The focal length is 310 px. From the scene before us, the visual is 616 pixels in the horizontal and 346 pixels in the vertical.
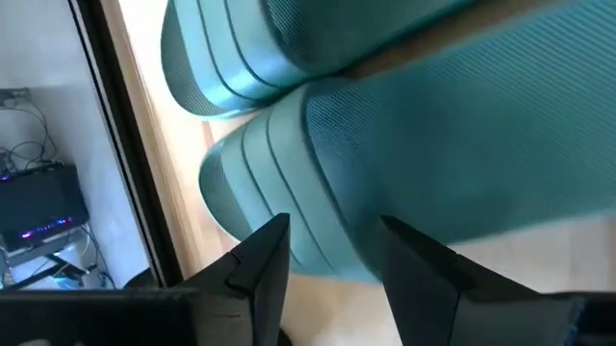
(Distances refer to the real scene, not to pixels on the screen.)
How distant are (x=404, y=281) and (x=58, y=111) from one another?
2853 millimetres

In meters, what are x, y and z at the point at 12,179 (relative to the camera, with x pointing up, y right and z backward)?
(-0.021, -2.005, -2.073)

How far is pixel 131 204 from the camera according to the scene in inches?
11.53

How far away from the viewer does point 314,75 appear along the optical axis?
0.14m

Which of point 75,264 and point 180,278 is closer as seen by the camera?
point 180,278

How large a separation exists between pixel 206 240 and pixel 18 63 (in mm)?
3017

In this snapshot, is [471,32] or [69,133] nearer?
[471,32]

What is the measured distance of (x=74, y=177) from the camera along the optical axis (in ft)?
7.70

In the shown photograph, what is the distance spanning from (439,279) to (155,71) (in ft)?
0.88

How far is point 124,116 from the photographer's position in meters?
0.28

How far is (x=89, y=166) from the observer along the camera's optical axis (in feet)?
7.31

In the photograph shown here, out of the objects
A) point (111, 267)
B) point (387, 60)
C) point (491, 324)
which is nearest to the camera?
point (491, 324)

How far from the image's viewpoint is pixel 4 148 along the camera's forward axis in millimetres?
2601

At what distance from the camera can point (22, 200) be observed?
2.13 meters

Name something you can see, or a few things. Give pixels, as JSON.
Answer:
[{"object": "ridged green strap", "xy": [318, 173]}]

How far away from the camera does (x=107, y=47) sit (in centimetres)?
26.7

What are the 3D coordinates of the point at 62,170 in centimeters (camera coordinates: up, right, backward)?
(4.1, -183.5, -227.7)

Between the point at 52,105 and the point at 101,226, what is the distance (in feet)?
3.13
